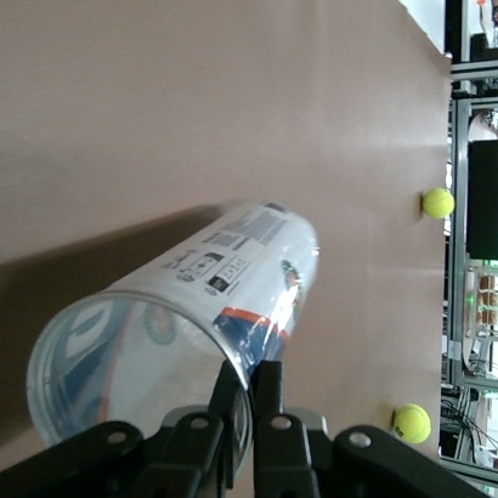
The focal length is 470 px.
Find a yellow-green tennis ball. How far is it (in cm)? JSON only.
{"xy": [437, 201], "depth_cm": 102.9}
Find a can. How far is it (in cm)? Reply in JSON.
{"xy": [135, 352], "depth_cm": 20.3}
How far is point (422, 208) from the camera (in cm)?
105.0
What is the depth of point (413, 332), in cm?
101.4
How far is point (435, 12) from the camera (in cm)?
112.6
